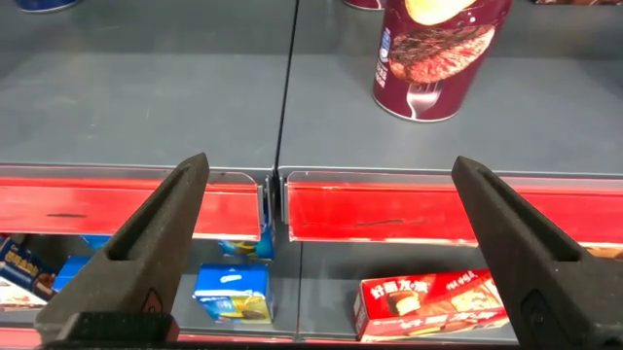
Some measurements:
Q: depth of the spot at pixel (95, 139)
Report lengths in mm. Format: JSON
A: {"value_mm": 214}
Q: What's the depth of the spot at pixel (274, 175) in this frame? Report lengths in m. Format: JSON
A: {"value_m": 0.202}
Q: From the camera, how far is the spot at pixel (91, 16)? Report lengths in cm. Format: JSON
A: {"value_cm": 32.4}
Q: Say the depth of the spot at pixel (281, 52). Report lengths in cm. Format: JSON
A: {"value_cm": 27.9}
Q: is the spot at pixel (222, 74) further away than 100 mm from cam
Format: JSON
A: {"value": true}
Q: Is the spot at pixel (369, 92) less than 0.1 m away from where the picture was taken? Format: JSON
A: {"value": false}
